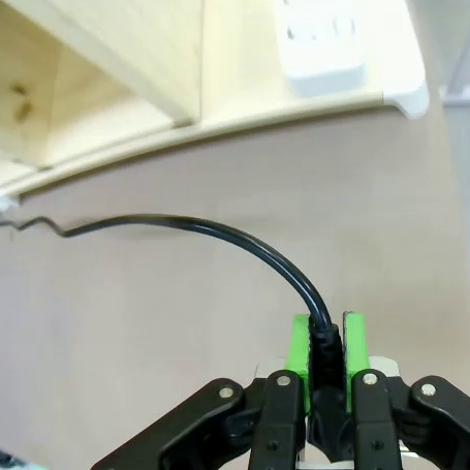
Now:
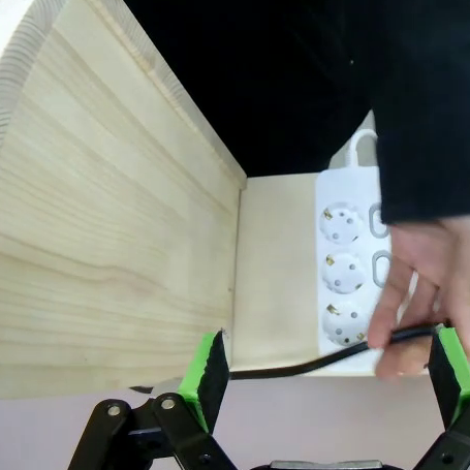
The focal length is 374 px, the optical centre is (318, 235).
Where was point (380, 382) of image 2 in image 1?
[358, 134]
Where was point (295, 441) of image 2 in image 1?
[276, 211]
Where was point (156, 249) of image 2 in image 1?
out of view
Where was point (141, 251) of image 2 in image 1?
out of view
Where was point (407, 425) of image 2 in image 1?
[394, 176]
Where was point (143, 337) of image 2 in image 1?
[106, 10]
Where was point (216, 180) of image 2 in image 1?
out of view
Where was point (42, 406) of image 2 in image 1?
[24, 267]
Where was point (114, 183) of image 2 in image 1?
out of view
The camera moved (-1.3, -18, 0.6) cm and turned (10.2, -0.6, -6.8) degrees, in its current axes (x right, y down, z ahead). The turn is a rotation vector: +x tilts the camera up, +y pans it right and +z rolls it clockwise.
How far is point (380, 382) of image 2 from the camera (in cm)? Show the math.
In image 1: (358, 134)
Lens distortion: too large to triangulate
Estimated depth ≈ 36.1 cm
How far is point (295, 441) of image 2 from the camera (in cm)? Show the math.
In image 1: (276, 211)
Lens distortion: too large to triangulate
Estimated depth ≈ 35.2 cm
